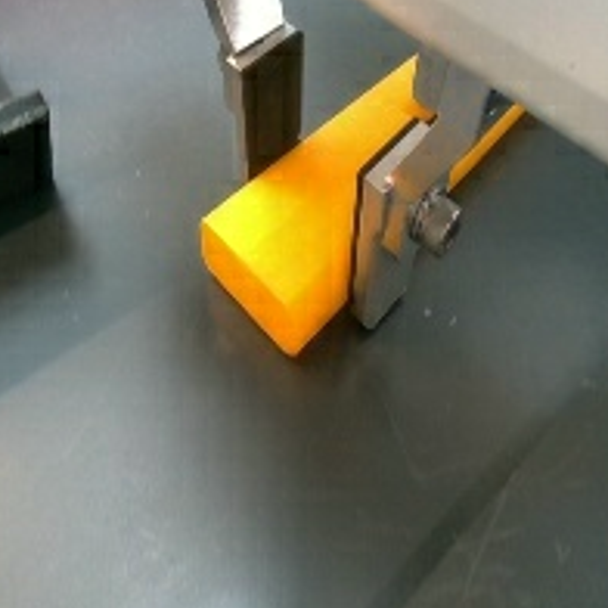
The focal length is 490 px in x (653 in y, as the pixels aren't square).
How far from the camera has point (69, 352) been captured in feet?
0.427

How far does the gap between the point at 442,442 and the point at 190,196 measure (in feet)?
0.325

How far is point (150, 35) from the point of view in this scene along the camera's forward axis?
0.696 ft

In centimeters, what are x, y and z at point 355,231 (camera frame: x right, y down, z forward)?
(1.4, -1.5, 13.2)

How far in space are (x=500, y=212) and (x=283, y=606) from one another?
0.401 feet

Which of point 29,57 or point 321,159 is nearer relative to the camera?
point 321,159

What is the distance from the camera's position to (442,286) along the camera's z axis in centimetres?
15.0

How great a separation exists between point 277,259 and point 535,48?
8.2cm

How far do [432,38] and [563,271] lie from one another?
0.344ft

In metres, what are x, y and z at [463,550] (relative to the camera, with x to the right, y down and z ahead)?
(0.032, 0.038, 0.097)

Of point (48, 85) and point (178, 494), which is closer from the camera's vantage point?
point (178, 494)

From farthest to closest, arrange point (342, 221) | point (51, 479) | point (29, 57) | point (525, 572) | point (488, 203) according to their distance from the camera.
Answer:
point (29, 57)
point (488, 203)
point (342, 221)
point (51, 479)
point (525, 572)

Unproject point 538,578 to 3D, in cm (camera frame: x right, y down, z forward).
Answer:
(4.2, 3.7, 8.5)

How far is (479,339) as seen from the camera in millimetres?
141

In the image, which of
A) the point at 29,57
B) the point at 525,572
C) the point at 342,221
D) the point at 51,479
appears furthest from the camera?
the point at 29,57

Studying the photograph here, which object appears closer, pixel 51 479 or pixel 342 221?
pixel 51 479

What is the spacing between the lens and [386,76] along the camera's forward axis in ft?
0.679

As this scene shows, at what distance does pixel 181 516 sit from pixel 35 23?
0.187m

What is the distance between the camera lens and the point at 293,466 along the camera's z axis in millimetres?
118

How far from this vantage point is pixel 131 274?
14.5 centimetres

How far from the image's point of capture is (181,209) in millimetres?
160

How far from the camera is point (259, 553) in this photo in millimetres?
107

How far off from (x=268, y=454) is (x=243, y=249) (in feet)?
0.147
